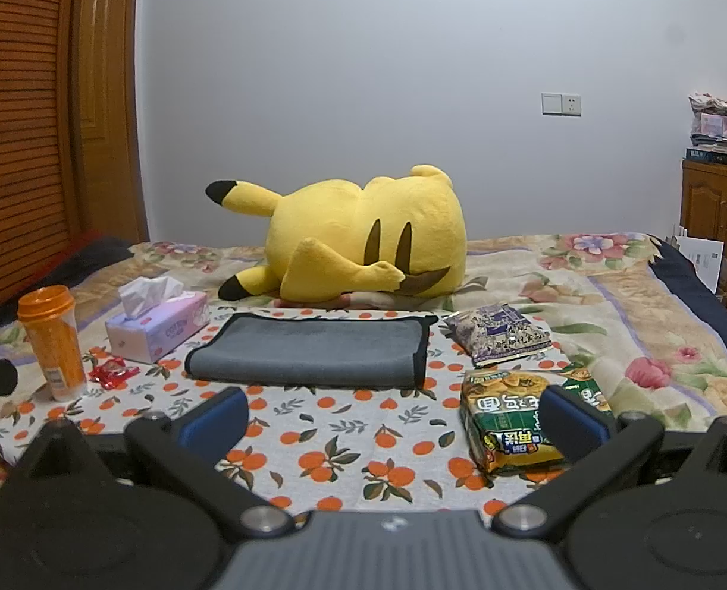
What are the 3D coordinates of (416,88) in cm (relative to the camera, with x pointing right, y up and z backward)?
(21.1, 85.9, -168.4)

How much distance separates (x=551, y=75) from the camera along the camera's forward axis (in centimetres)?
155.1

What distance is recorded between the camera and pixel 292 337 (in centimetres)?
62.9

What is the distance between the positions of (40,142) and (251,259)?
67.8cm

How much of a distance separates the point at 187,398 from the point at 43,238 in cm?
78.1

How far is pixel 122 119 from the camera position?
1808 mm

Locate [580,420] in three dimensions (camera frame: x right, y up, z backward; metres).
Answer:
(0.049, -0.029, -0.089)

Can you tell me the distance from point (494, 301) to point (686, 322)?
36.3 cm

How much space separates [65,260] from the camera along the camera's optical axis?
927mm

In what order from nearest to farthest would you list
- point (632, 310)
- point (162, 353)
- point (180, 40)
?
point (162, 353) → point (632, 310) → point (180, 40)

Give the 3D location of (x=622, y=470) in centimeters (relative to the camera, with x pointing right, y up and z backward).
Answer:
(4.3, -3.0, -6.1)

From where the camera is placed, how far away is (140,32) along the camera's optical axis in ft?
5.845

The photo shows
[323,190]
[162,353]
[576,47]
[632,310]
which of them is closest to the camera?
[162,353]

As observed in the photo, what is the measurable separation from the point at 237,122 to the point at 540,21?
1.413 meters

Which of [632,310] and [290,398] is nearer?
[290,398]

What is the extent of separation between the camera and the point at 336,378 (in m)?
0.510

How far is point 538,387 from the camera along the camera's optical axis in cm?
40.8

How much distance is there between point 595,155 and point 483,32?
0.706 meters

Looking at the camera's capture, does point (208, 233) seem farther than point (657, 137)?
Yes

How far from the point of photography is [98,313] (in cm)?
76.8

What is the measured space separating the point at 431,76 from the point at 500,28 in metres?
0.371

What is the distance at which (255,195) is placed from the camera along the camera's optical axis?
84.8 centimetres

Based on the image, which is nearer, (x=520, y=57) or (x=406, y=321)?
(x=406, y=321)
